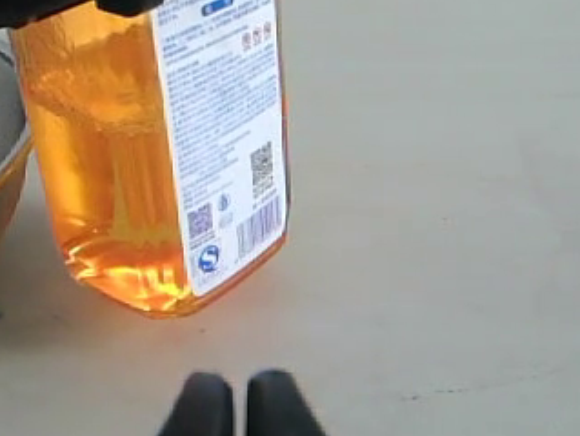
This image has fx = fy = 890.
For point (430, 0) and the bottle @ (153, 160), whose distance to the camera is larger?
A. the bottle @ (153, 160) B. point (430, 0)
B.
For point (93, 89) and point (304, 360), whose distance to the camera is larger?
A. point (93, 89) B. point (304, 360)
B.
Depth of point (564, 420) from the viewer?
A. 0.148 m B. 0.323 m
B.
What's the range from the camera to point (275, 66)?
A. 0.974 m B. 0.306 m C. 0.546 m D. 0.172 m
B.
Can you tell how far point (431, 427) is from the camera?
A. 0.320 m B. 0.205 m
A.
